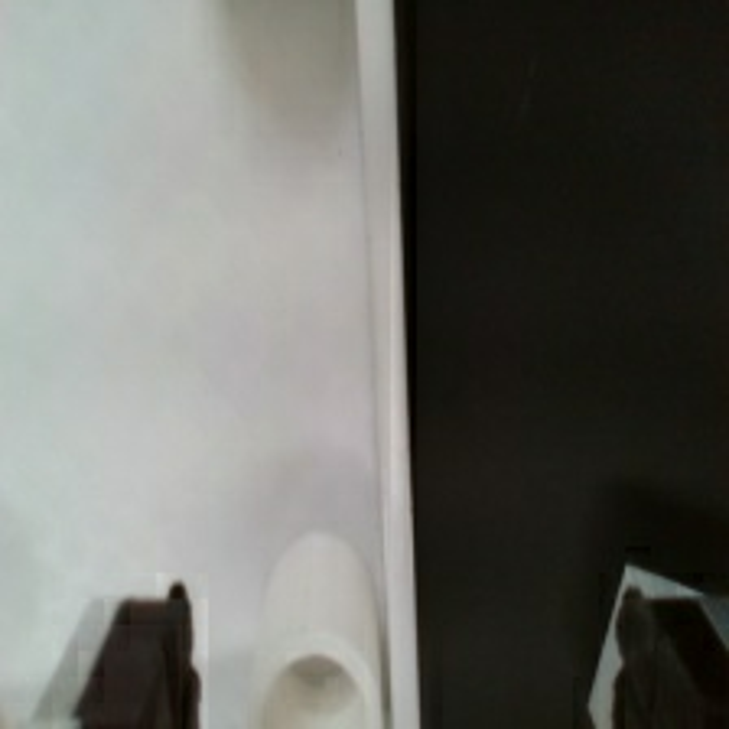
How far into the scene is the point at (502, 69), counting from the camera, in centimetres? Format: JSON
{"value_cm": 12.0}

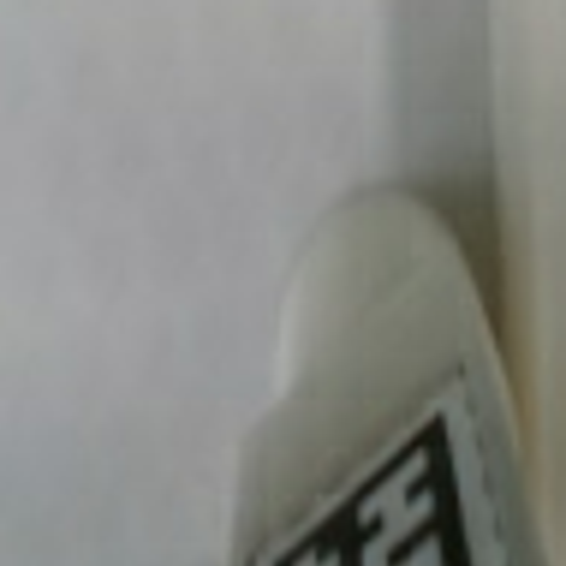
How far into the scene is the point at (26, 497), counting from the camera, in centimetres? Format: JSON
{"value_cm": 15.0}

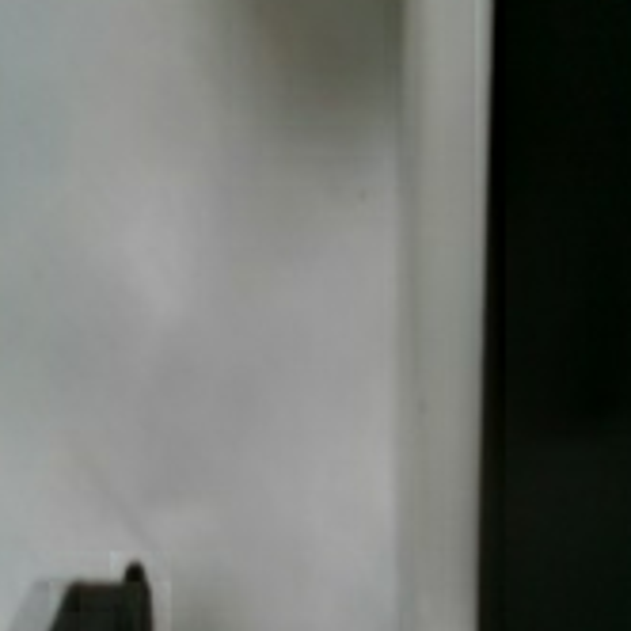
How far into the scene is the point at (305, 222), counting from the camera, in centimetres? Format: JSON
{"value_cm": 8.8}

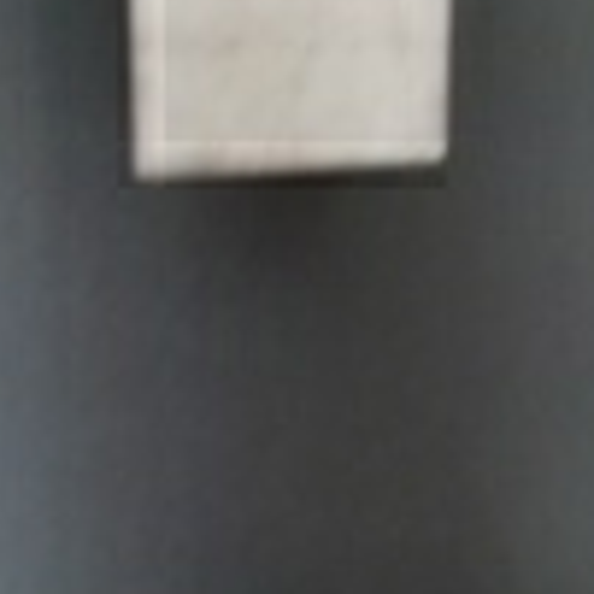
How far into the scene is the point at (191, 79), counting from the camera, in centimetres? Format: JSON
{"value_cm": 8.7}

